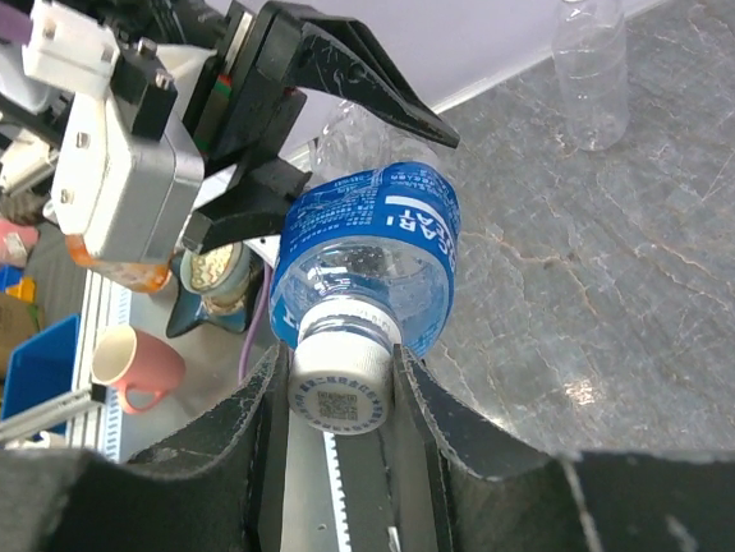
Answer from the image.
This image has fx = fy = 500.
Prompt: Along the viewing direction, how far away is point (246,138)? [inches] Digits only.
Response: 7.9

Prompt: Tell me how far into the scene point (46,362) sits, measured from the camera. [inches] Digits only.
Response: 62.6

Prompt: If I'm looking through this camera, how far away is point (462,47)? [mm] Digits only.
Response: 715

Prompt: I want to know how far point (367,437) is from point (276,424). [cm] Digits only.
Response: 48.7

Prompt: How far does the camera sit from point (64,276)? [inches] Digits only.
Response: 97.3

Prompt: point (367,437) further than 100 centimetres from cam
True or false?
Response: false

